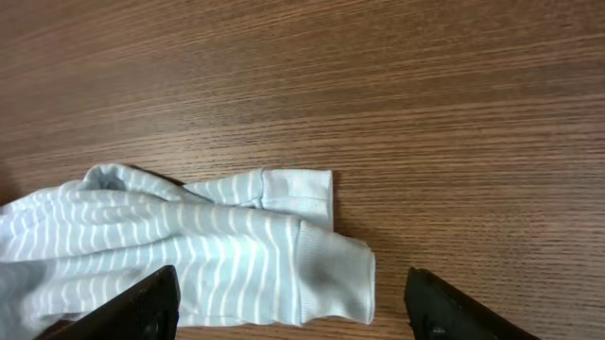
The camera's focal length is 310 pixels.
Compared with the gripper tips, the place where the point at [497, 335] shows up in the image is lower.
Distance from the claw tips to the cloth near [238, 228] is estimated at 7.6 cm.
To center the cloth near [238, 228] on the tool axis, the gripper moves 3.3 cm left and 2.5 cm down.
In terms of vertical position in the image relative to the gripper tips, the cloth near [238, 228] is further up.
